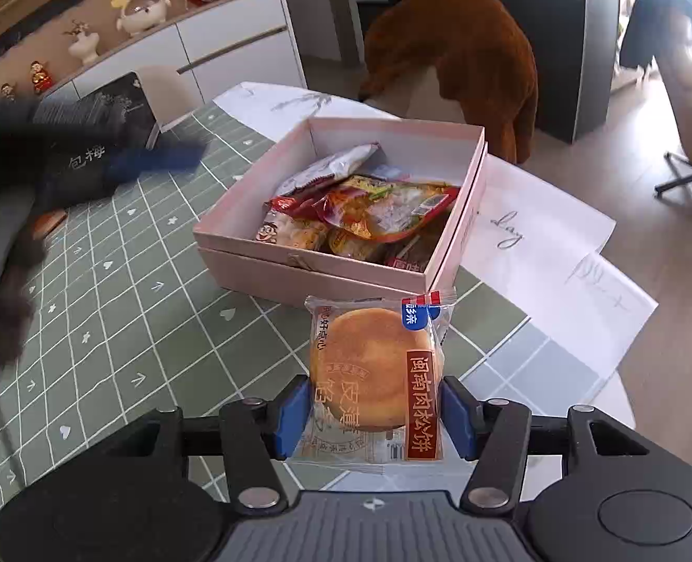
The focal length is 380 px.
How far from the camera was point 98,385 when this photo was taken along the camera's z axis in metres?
0.298

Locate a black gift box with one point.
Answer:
[102, 149]

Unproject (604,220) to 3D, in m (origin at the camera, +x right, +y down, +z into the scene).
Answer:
(0.235, -0.058, 0.298)

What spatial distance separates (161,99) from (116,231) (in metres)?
0.575

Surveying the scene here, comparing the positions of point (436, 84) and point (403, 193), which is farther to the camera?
point (436, 84)

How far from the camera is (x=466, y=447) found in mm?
90

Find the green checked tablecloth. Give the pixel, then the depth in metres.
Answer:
(124, 306), 0.361 metres

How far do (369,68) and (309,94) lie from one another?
564 mm

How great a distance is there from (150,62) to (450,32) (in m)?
1.021

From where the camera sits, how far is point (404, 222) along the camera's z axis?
0.916ft

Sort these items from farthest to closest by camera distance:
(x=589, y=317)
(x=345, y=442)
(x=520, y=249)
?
(x=520, y=249) → (x=589, y=317) → (x=345, y=442)

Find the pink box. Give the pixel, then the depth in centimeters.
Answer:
(317, 274), 26.0 centimeters

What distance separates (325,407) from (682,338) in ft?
4.715

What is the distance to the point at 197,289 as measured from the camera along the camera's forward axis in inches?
13.84

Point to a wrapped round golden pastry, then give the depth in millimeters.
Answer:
(368, 361), 132 millimeters

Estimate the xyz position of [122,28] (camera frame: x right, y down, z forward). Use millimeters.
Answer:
(-897, -988, 1102)

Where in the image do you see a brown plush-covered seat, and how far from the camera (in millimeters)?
[462,55], 790 millimeters

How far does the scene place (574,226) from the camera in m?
0.305

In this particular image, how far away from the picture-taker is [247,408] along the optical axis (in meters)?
0.091

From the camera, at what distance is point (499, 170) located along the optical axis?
36.6 cm

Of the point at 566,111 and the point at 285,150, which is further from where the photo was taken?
the point at 566,111

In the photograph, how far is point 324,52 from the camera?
10.047 feet
